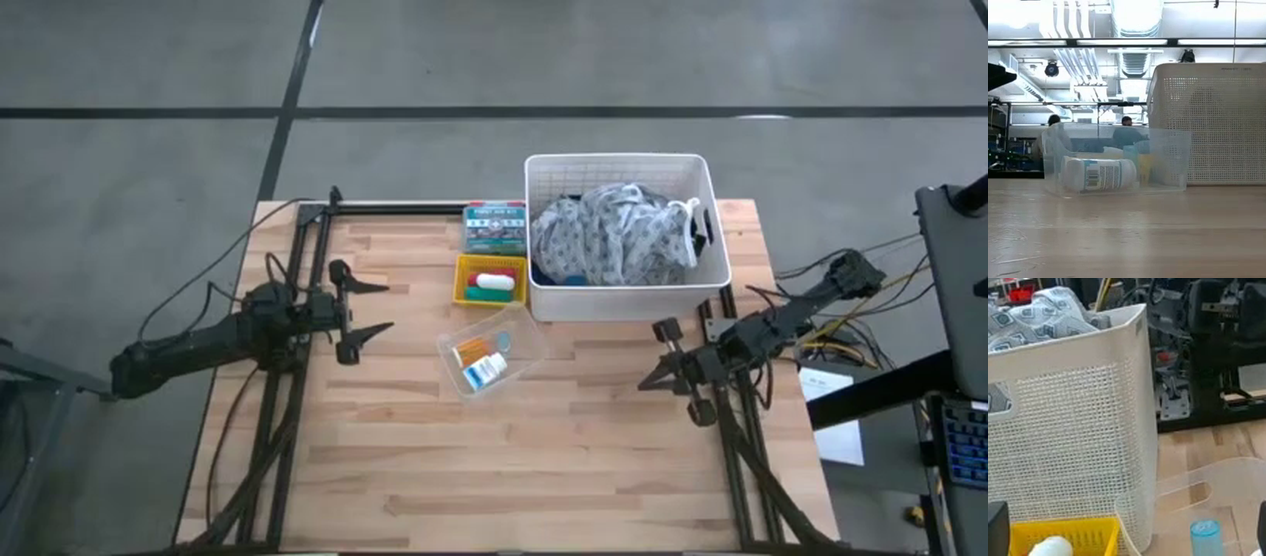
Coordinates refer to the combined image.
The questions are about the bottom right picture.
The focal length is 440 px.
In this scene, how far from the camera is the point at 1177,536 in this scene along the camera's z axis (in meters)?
0.444

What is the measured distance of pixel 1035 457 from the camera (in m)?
0.414

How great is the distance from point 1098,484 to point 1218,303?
29.3 centimetres

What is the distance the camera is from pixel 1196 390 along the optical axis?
739 mm

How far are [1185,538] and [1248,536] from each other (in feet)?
0.199

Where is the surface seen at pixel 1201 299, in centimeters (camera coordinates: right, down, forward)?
(9.1, -14.5, 55.7)

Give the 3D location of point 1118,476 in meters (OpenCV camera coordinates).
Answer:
(-0.008, 0.056, 0.409)

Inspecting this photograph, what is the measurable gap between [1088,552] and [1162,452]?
29.8 centimetres

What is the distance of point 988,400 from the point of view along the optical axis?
0.419 m

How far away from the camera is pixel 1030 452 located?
41.3cm

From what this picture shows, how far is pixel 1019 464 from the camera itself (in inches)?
16.41

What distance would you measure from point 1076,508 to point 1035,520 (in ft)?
0.143

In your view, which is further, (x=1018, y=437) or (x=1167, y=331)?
(x=1167, y=331)

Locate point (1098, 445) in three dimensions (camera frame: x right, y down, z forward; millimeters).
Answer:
(-27, 27, 406)

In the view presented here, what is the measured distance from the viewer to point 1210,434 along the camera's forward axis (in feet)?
2.317

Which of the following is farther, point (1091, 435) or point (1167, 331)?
point (1167, 331)

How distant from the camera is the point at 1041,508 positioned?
1.397 ft

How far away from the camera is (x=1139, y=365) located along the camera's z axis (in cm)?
43.6

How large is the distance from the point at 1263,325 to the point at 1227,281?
12.1cm

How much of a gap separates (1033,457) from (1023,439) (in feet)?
0.063

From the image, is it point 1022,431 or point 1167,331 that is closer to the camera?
point 1022,431
